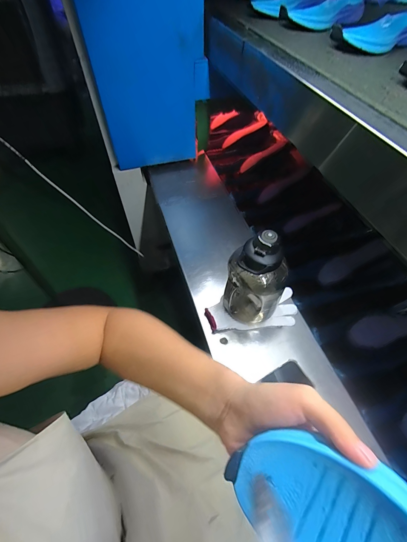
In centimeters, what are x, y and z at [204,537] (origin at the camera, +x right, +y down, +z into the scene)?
(0.2, 38.9, 38.6)

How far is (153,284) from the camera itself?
4.857 feet

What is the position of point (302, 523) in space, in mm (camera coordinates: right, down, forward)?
(67, 171, 180)

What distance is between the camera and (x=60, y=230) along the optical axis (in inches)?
50.22

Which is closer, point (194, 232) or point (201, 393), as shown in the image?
point (201, 393)

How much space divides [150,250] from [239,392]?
1.032 m

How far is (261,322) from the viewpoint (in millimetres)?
614

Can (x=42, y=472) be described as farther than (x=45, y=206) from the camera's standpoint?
No

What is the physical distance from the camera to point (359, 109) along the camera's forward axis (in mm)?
374

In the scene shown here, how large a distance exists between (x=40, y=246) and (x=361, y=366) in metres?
1.358

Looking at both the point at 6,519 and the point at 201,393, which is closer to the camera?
the point at 6,519

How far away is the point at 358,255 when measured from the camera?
2.407 feet

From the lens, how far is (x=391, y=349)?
594mm

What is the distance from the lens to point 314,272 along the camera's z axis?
2.492 ft

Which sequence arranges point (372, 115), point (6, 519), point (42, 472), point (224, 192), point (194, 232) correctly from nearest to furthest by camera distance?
point (6, 519)
point (42, 472)
point (372, 115)
point (194, 232)
point (224, 192)

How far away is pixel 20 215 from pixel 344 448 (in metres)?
1.371

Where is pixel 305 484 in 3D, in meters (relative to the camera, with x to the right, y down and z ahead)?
(0.070, 0.146, 0.181)

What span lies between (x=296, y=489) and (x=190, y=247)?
2.075 feet

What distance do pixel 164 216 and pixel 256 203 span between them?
1.091 feet

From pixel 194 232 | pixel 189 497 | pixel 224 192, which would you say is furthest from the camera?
pixel 224 192

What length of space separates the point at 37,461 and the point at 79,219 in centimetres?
123.3

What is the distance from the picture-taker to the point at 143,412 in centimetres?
49.8

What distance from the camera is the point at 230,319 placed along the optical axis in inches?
24.23
